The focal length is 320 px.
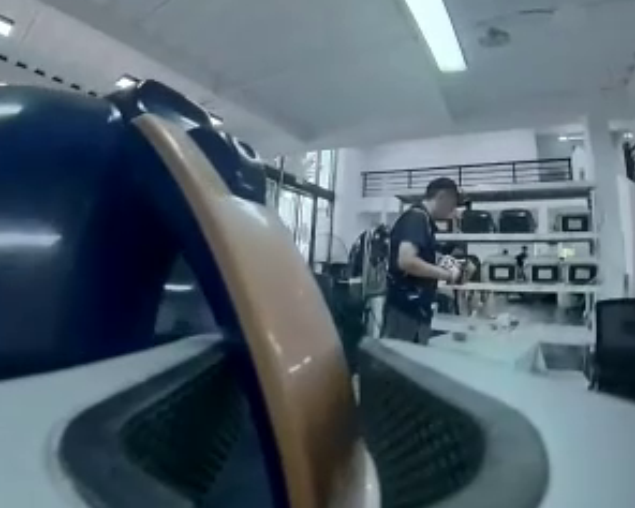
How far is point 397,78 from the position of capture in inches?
99.19

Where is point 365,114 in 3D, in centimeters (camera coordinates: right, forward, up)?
(54.6, 333.7, 152.8)

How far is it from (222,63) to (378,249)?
216.1cm

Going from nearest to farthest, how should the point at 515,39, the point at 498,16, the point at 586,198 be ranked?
the point at 498,16, the point at 515,39, the point at 586,198

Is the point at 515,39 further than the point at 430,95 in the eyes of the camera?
No

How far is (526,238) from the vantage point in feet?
7.977

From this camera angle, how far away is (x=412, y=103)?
2.973 metres

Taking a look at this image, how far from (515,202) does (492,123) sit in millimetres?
888

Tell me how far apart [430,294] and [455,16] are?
1.841 m

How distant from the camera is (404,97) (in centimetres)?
285.5

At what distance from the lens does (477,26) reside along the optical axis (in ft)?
5.907

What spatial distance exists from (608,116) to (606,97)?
20.8cm

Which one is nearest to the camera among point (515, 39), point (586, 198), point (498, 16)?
point (498, 16)

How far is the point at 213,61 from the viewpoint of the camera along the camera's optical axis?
245.9cm

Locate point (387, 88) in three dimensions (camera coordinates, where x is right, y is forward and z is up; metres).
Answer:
(0.668, 2.728, 1.522)

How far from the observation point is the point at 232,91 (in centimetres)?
291.4

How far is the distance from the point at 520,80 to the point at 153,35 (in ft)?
10.728

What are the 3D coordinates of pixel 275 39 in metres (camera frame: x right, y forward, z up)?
(-0.325, 2.123, 1.635)

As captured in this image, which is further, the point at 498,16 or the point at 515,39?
the point at 515,39

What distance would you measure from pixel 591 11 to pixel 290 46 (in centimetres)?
225.7

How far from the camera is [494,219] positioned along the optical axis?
2673 millimetres

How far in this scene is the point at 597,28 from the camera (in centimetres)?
154.5
